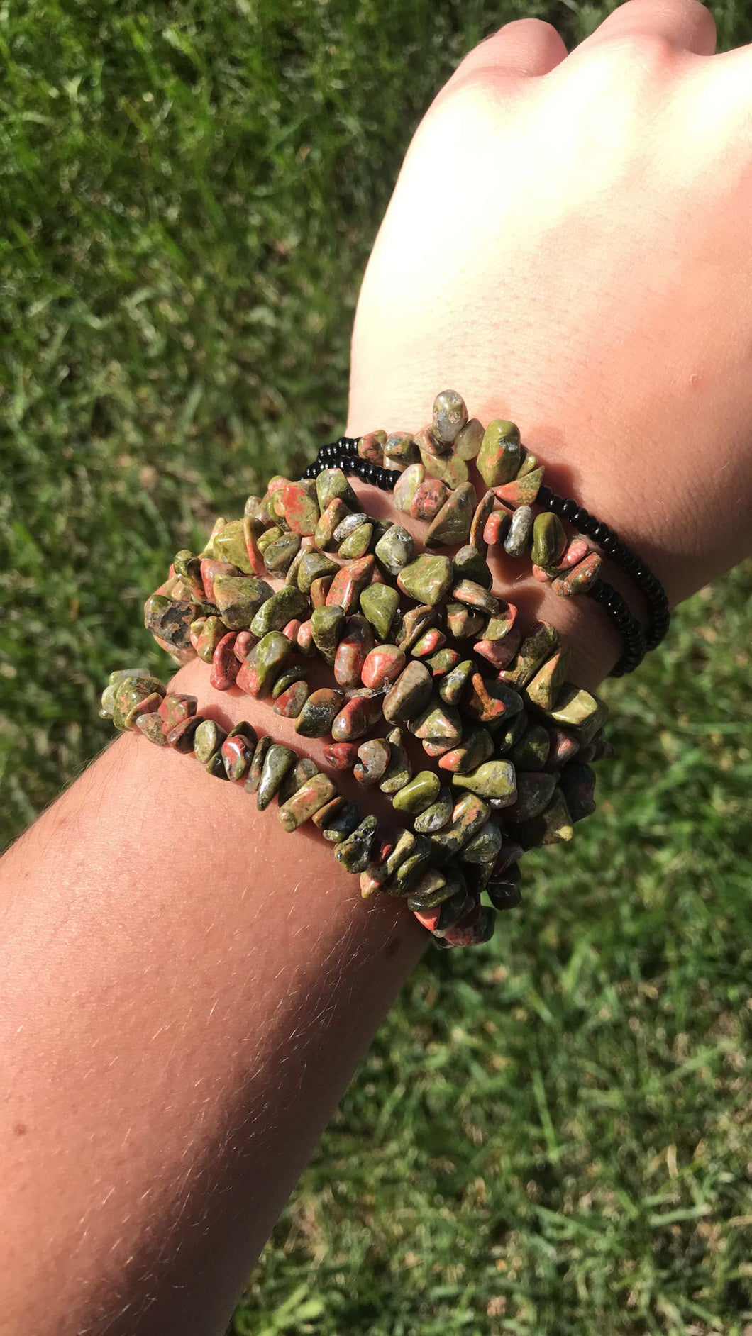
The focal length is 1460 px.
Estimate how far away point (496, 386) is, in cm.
24.8
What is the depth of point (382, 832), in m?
0.223
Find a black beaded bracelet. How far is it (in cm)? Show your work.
Location: (565, 513)
Opposite edges: (335, 441), (670, 618)
Span in pixels = √((670 - 335)² + (618 - 441)²) = 379 px
Real span ≈ 6.2 cm
Distance from the camera = focal length × real span / span in pixels = 1460 × 6.2 / 379 = 23.9 cm
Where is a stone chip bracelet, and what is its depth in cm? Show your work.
Location: (397, 664)
Opposite edges: (308, 468), (509, 905)
Span in pixels = √((509 - 308)² + (905 - 468)²) = 481 px
Real span ≈ 7.5 cm
Distance from the camera = focal length × real span / span in pixels = 1460 × 7.5 / 481 = 22.8 cm
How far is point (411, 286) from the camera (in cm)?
26.8
